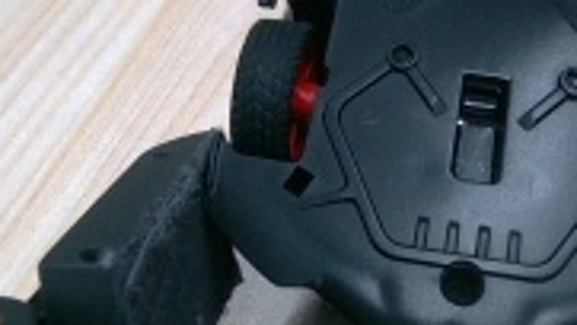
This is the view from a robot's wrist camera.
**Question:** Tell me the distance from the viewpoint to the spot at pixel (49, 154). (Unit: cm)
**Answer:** approximately 15 centimeters

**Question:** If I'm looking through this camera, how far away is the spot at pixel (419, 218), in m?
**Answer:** approximately 0.08 meters

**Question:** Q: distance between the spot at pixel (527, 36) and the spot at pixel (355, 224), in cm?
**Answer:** approximately 3 centimeters

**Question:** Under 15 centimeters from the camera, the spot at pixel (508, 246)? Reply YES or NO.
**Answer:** YES

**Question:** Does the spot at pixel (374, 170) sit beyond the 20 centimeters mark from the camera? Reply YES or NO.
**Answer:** NO

